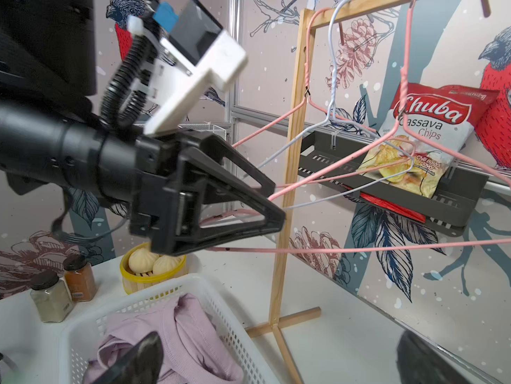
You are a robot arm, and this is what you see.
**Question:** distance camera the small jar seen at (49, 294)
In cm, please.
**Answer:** about 50.3cm

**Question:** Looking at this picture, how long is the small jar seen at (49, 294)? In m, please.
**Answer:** about 0.113m

